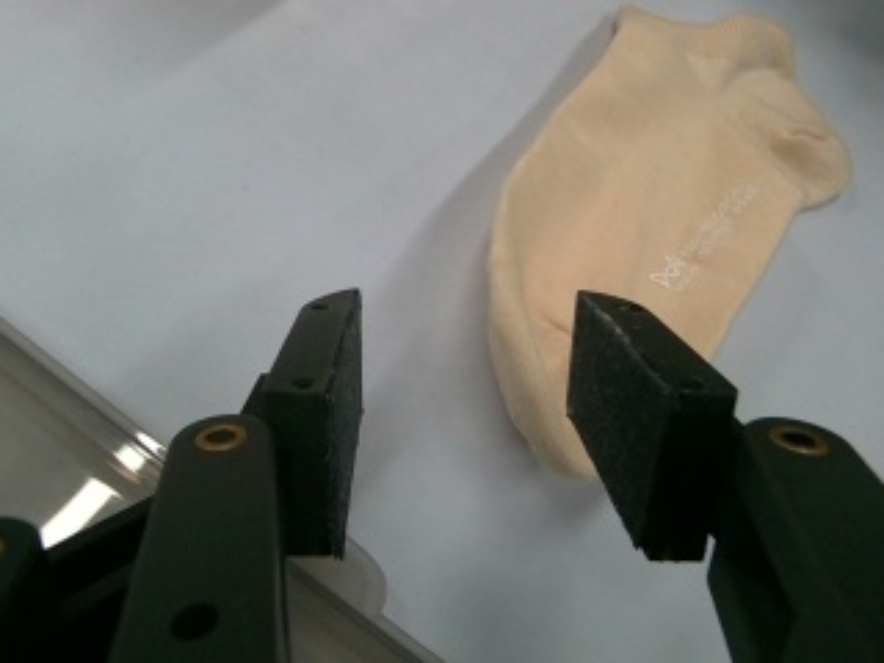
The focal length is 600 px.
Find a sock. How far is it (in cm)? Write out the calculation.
Pixel: (678, 158)
Edge pixels: (534, 143), (738, 304)
Apparent size = √((738 - 534)² + (304 - 143)²) = 260 px
Physical size ≈ 7.4 cm
Distance = focal length × physical size / apparent size = 600 × 7.4 / 260 = 17.1 cm
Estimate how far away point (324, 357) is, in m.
0.082
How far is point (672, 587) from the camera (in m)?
0.135
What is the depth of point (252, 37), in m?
0.173
